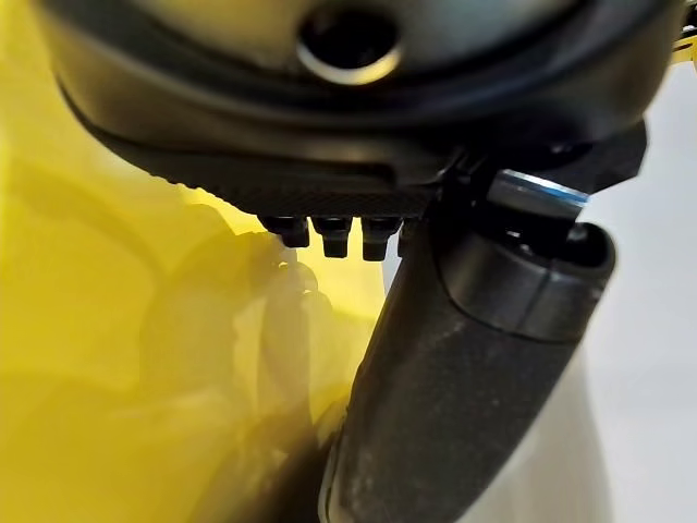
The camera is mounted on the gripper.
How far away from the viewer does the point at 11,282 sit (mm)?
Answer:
80 millimeters.
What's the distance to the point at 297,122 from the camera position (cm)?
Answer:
4.6 centimeters.
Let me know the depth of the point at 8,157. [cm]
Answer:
8.2 centimeters.
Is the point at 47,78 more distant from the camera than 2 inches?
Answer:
Yes.
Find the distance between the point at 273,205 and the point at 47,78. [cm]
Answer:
7.9 centimeters.
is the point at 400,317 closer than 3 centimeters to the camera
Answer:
No.
